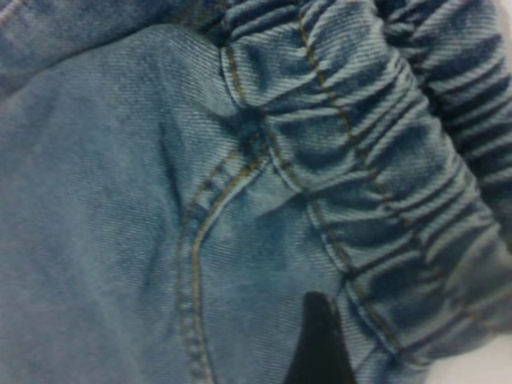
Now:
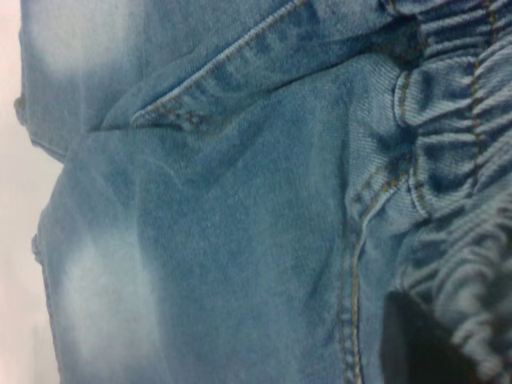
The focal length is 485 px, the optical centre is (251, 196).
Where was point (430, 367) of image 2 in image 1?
on the gripper
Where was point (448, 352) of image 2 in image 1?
on the gripper
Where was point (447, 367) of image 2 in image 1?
on the gripper
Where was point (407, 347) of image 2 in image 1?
on the gripper
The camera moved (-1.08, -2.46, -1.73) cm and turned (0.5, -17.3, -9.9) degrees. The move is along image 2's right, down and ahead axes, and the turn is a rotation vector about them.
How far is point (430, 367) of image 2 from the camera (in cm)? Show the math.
Same point in image 1: it moves with the camera, so can't triangulate
Depth ≈ 8.8 cm
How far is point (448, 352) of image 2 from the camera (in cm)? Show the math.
Same point in image 1: it moves with the camera, so can't triangulate
Depth ≈ 9.6 cm
